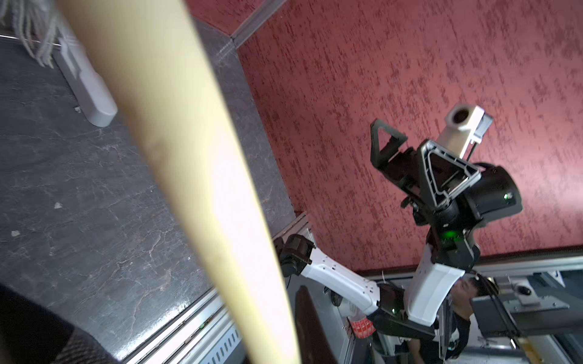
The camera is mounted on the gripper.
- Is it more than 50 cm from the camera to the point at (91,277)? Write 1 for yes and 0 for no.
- 0
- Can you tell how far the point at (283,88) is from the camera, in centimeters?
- Depth: 81.0 cm.
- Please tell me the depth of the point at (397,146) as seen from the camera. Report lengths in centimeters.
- Its depth is about 33.7 cm.
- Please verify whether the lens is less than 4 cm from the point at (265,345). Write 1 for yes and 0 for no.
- 0
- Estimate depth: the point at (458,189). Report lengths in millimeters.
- Looks like 243 mm.
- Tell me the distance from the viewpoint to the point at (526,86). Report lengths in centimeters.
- Roughly 51.0 cm from the viewpoint.
